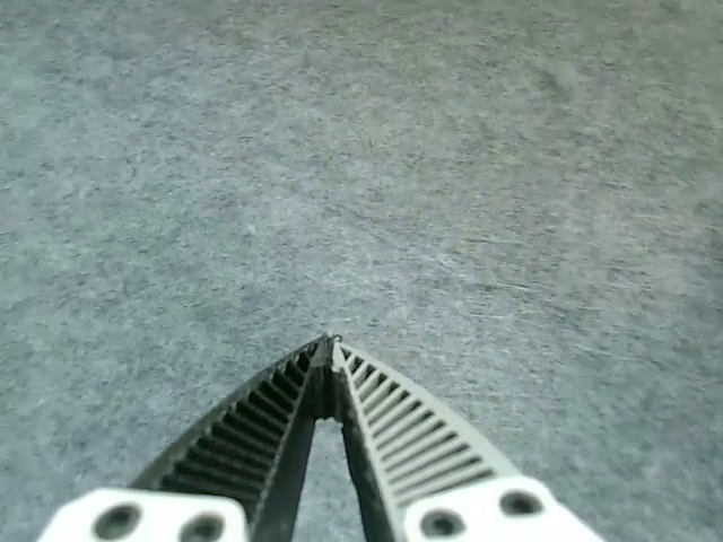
does the surface at (589,175) exceed 35 cm in distance from the camera
(A) No
(B) Yes
Answer: A
From the camera, how far is the surface at (42,262)?
(A) 75 cm
(B) 34 cm
(C) 51 cm
(D) 23 cm
Answer: D
From where this photo was taken, how far away is the surface at (429,262)?
(A) 23 cm
(B) 11 cm
Answer: A
